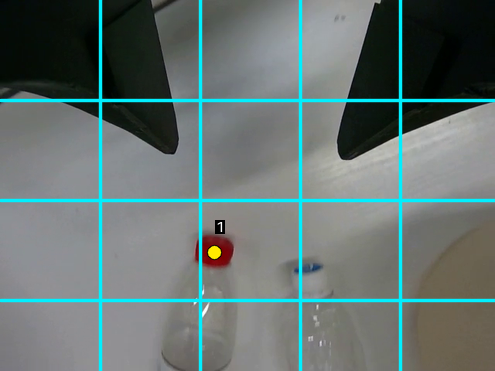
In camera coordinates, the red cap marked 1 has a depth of 24.4 centimetres.
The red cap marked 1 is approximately 3.1 centimetres in width.
